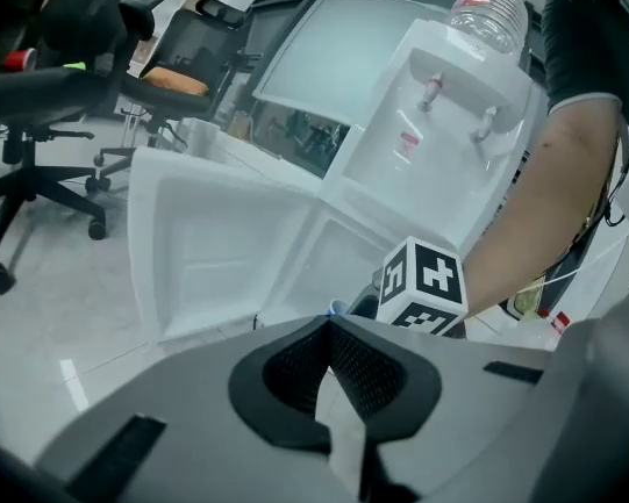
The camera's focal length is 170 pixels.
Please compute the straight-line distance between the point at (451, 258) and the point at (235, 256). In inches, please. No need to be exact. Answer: approx 14 in
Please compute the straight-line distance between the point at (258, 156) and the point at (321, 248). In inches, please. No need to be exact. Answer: approx 30 in
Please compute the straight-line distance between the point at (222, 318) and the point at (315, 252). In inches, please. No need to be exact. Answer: approx 11 in
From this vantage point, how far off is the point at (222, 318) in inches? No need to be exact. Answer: Depth: 16 in.
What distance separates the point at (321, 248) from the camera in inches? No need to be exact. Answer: I'd say 17 in.
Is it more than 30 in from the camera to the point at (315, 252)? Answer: nope
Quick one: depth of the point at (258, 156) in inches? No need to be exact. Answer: Close to 35 in.
